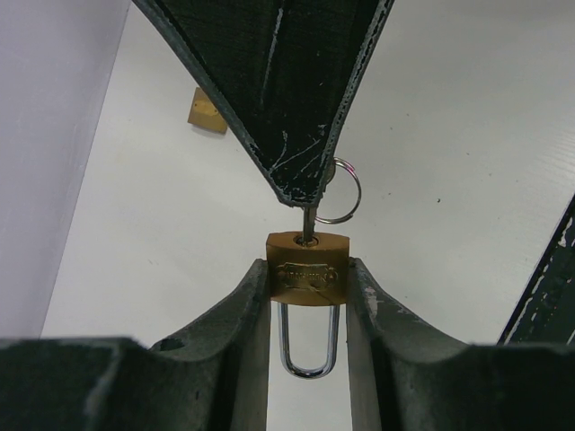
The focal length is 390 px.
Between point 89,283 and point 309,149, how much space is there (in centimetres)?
69.8

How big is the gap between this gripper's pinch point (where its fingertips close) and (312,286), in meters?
0.01

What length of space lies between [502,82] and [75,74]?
660 millimetres

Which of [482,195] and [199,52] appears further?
[482,195]

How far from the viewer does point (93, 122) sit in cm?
71.6

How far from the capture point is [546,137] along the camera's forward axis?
0.31 m

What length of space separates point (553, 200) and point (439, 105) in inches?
5.21

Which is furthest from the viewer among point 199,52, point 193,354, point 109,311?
point 109,311

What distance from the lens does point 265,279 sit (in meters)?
0.12

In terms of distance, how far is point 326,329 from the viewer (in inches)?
16.75

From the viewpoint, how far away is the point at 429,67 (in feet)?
1.21

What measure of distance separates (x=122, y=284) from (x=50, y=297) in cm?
26.3

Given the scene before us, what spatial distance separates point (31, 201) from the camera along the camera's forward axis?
70.9 cm

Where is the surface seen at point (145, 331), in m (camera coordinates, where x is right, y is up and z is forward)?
(-0.217, -0.178, 0.608)

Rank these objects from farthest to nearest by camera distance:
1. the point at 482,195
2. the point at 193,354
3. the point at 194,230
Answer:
1. the point at 194,230
2. the point at 482,195
3. the point at 193,354

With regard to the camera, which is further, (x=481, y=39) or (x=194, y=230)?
(x=194, y=230)

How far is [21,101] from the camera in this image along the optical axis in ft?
2.10

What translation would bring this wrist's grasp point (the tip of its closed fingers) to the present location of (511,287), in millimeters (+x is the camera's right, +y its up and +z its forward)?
(184, -43, 171)

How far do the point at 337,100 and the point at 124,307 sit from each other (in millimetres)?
626

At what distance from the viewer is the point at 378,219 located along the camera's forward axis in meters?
0.39

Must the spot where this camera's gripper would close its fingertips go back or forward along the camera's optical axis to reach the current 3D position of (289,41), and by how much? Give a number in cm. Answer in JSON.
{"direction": "back", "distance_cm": 5.1}

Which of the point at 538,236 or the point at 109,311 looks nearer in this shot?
the point at 538,236

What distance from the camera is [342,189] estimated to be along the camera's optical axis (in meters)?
0.42

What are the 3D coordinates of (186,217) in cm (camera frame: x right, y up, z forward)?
(-14.2, -0.3, 56.2)

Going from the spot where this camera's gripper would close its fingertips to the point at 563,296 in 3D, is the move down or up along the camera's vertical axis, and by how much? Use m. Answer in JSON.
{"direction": "down", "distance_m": 0.047}

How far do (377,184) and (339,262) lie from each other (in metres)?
0.28

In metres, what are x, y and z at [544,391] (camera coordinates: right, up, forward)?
(0.021, -0.014, 0.029)
